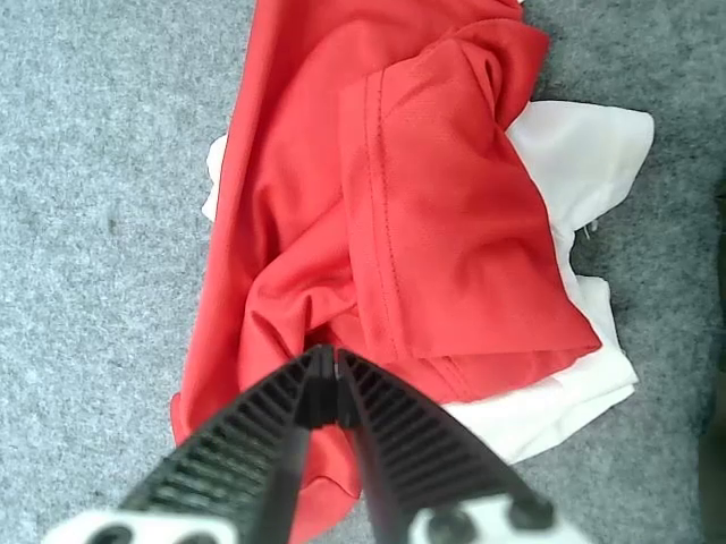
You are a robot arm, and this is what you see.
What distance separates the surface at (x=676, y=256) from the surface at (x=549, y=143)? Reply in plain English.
That's roughly 9 centimeters.
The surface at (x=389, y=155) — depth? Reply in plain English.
Around 18 centimeters.
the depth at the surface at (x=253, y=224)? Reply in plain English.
The camera is 21 centimeters from the surface at (x=253, y=224).
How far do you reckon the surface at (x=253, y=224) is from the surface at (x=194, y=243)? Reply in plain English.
Close to 8 centimeters.
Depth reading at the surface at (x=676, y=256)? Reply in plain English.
23 centimeters.
